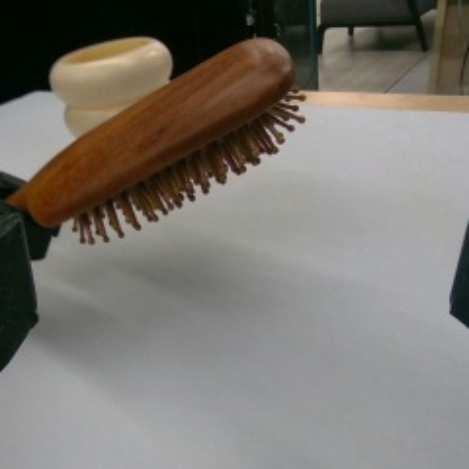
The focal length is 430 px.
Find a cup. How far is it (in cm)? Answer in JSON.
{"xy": [114, 73], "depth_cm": 32.0}
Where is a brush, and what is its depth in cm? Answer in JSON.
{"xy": [172, 122], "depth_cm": 16.3}
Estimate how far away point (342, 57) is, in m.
3.164
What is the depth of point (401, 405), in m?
0.161
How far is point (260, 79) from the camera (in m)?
0.156
